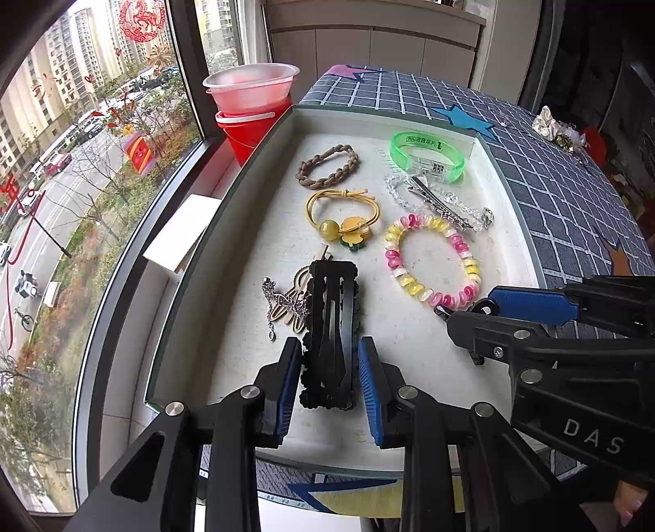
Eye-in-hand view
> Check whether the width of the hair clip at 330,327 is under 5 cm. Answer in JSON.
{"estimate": true}
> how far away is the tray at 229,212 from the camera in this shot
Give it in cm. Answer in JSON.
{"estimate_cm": 15}
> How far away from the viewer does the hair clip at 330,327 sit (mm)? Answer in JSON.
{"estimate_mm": 128}
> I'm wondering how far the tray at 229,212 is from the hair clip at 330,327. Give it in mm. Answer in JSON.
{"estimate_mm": 98}
